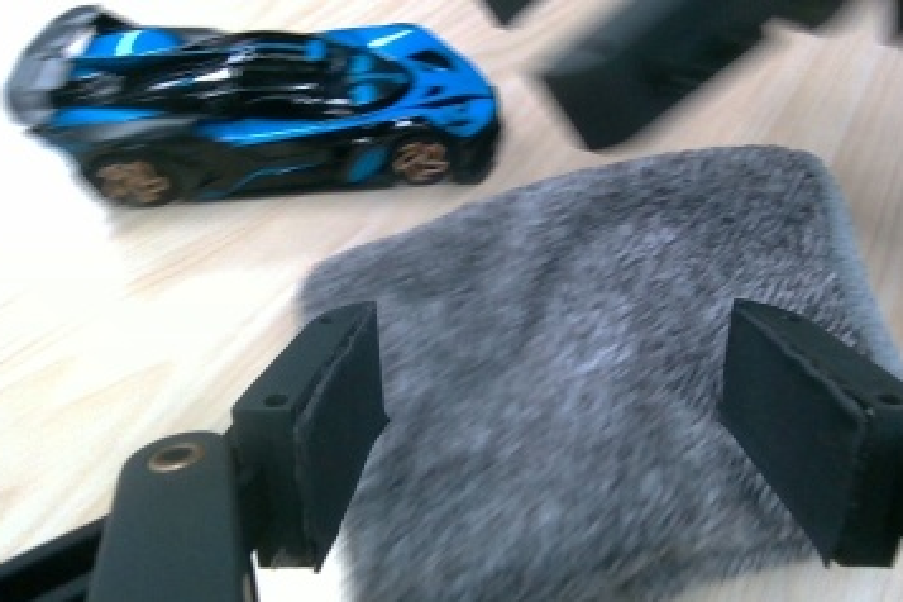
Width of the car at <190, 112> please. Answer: 5.5 cm
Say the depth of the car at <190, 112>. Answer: 17.2 cm
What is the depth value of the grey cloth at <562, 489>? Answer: 12.3 cm
